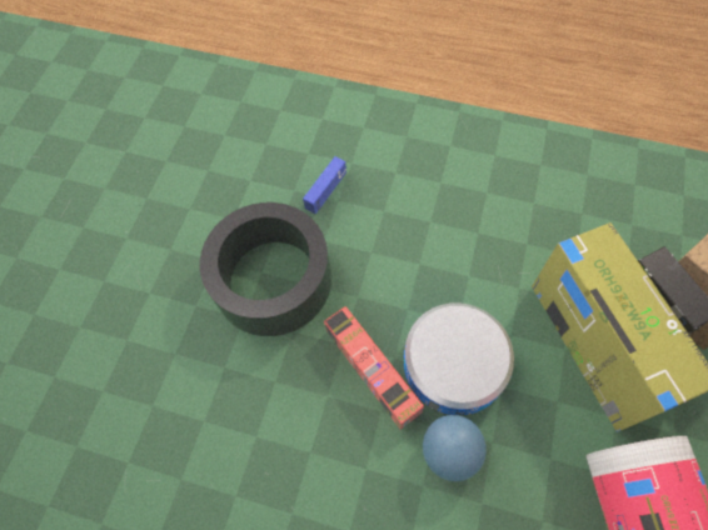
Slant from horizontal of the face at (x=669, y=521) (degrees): 15
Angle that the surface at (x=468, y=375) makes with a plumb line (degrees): 90
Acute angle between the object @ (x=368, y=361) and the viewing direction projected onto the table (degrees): 31
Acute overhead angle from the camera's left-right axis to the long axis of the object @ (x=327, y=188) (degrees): 58
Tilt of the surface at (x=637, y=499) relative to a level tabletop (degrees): 39
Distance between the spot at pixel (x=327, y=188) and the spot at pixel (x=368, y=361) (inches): 7
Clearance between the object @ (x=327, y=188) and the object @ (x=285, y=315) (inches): 1
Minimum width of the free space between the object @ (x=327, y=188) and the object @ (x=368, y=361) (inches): 4
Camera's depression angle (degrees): 65
